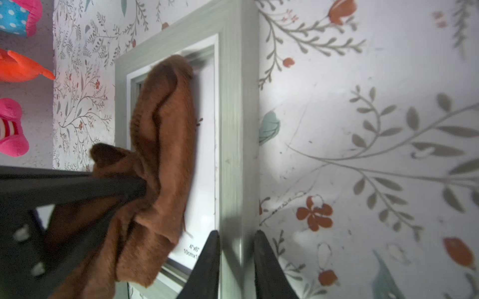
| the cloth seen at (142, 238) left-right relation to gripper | left |
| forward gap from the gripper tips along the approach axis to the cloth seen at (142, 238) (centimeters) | 1.4 |
